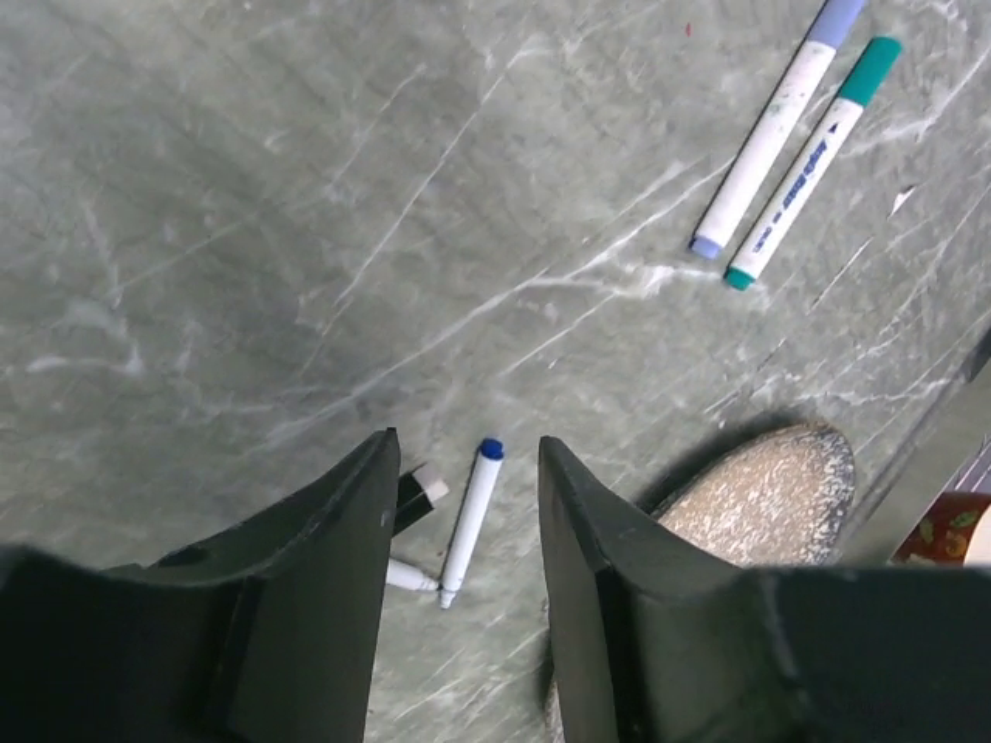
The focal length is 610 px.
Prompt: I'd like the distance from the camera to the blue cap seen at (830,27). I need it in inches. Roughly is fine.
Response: 9in

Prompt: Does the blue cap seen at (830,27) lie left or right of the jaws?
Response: right

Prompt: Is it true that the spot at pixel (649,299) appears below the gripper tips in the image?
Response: no

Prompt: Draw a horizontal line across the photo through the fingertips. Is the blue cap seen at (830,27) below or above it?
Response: above

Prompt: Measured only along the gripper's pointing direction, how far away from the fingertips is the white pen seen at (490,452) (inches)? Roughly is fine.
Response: 2in

